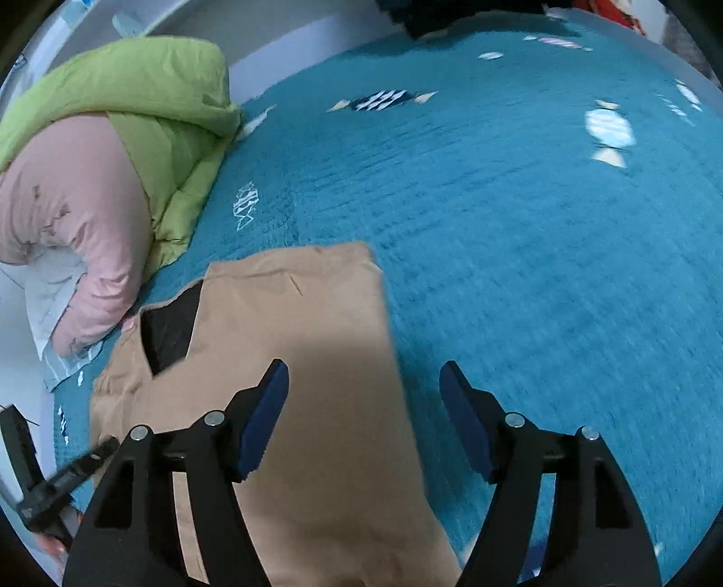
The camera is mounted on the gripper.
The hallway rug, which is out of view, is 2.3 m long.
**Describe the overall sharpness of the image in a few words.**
Slightly soft, with some blur

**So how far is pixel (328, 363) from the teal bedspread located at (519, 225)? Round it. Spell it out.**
Seventeen centimetres.

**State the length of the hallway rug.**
The hallway rug is 2.3 m long.

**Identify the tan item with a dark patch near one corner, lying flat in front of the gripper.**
It is a piece of tan fabric, likely a folded garment.

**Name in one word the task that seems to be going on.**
Folding

